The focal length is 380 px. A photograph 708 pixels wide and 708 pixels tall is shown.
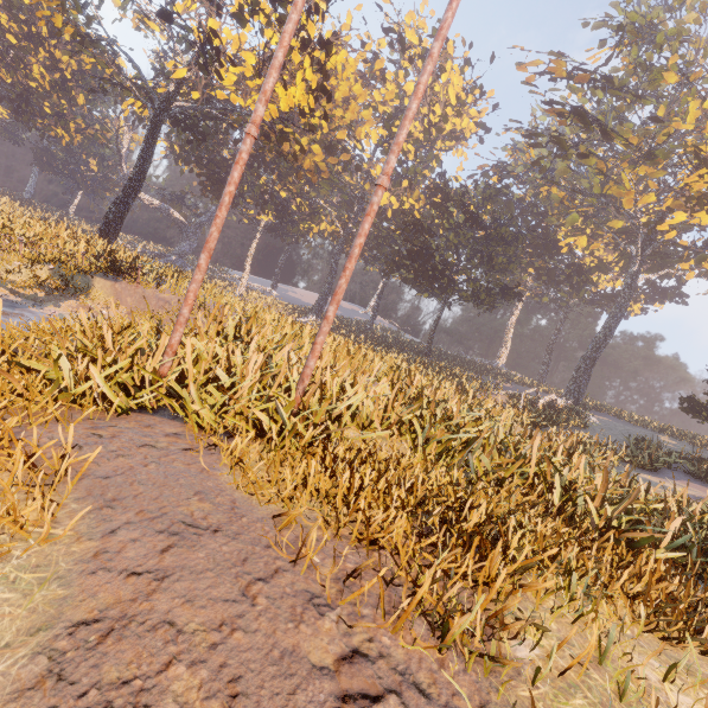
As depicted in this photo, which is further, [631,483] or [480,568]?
[631,483]

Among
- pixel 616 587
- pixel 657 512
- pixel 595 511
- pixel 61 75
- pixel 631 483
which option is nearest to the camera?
pixel 616 587

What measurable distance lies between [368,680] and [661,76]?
3332cm

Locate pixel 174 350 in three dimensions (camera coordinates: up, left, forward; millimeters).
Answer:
(53, 2774, 5879)

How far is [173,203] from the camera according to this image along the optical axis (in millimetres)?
61849

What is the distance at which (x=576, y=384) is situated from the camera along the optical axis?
32199 millimetres

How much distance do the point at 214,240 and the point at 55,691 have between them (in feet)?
17.1

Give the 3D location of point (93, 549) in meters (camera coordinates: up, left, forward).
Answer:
(-1.43, 1.91, 2.76)

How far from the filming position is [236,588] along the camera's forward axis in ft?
8.71

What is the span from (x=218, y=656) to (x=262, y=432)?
141 inches

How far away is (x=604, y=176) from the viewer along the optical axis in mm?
27061

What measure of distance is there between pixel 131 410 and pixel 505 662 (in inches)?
219

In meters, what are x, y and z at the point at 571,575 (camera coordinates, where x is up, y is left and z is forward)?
(-2.19, -2.14, 3.72)

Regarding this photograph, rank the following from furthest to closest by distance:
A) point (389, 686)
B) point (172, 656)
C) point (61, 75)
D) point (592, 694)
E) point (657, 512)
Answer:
point (61, 75)
point (657, 512)
point (592, 694)
point (389, 686)
point (172, 656)

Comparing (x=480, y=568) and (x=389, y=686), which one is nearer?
(x=389, y=686)

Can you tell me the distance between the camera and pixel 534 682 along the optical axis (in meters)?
2.51

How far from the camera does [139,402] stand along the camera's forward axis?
5.69 metres

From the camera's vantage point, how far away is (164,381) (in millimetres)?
5495

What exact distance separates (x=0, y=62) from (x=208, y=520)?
54.2 metres

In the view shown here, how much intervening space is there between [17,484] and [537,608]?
4.73 metres

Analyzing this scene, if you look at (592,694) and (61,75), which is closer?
(592,694)

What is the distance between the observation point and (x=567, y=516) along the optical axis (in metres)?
5.37

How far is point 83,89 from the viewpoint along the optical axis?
151 feet
